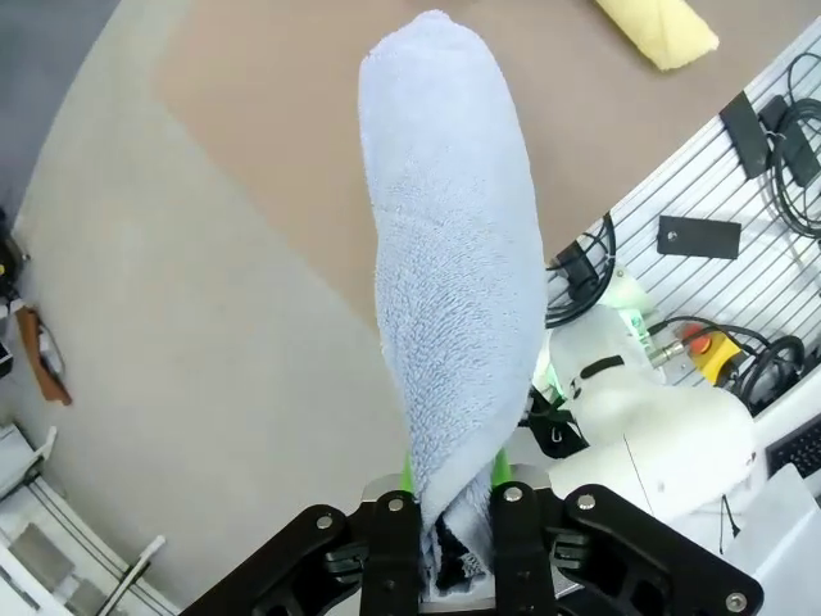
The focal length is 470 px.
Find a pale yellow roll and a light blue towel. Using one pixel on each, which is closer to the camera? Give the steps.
Pale yellow roll: at (665, 28), depth: about 37.0 cm
Light blue towel: at (459, 262), depth: about 13.7 cm
Compare the depths: 13.7 < 37.0
Closer to the camera: light blue towel
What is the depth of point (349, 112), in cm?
53.0
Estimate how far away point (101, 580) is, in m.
2.44
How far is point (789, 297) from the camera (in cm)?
62.1
